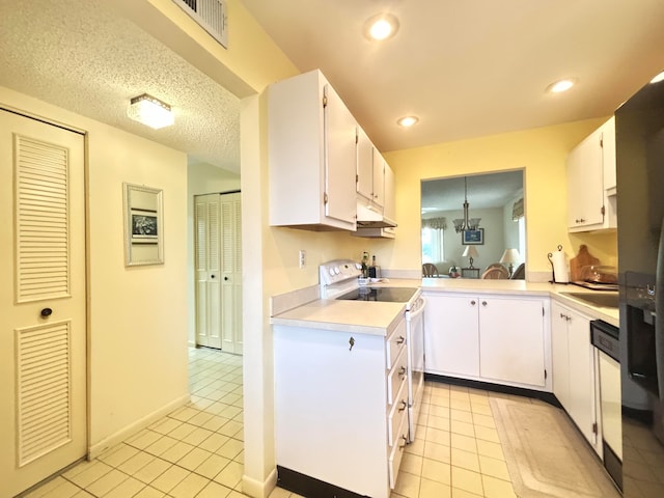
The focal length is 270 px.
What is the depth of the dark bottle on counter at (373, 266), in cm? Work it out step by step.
Opposite edges: (372, 255), (372, 278)
Physical size ~ 26.8 cm
Apparent size = 278 - 255 = 23 px
Depth = focal length * physical size / apparent size = 270 * 26.8 / 23 = 314.6 cm
